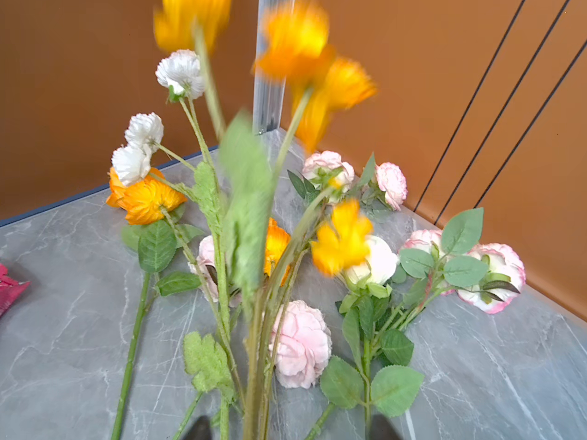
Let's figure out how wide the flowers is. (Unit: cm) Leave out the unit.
4.7
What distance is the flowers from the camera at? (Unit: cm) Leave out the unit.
26.8
